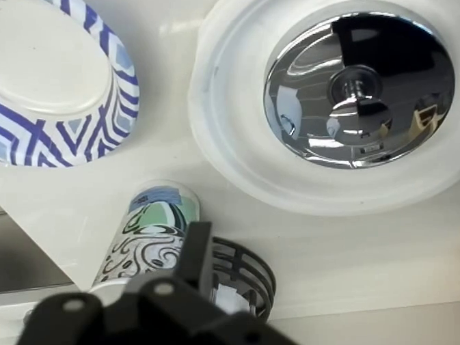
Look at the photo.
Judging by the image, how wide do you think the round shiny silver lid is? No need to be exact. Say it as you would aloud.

thirteen centimetres

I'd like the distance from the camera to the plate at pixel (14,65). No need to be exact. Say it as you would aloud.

thirty-five centimetres

